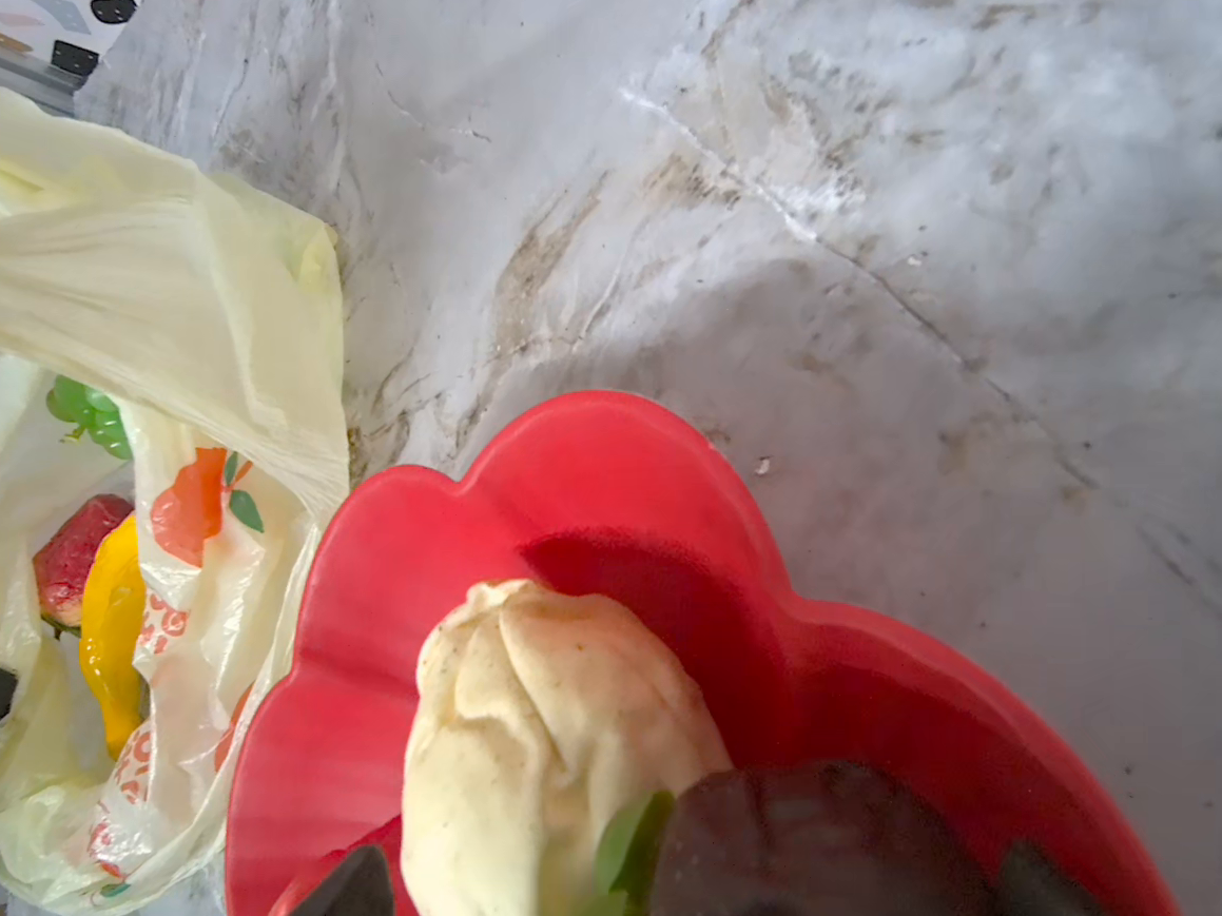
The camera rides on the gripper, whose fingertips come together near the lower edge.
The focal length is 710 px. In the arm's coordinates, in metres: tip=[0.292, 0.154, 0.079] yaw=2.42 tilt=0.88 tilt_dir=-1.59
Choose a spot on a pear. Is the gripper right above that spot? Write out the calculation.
Pear: at (540, 735)
Going straight down, the gripper lands at: (895, 786)
Offset right in the picture ≈ -0.038 m
Offset up in the picture ≈ 0.013 m
Picture right, in the arm's axes = (cos(yaw), sin(yaw)) = (cos(2.42), sin(2.42)) = (-0.751, 0.661)
Picture up, in the arm's axes = (-sin(yaw), cos(yaw)) = (-0.661, -0.751)
Move = offset right · picture right + offset up · picture up = -0.038 · (-0.751, 0.661) + 0.013 · (-0.661, -0.751) = (0.020, -0.035) m
New position = tip + move = (0.292, 0.154) + (0.020, -0.035) = (0.312, 0.119) m
Distance to move = √(0.020² + (-0.035)²) = 0.040 m
Lined up (within 0.02 m)? 0.040 ≥ 0.02, so no
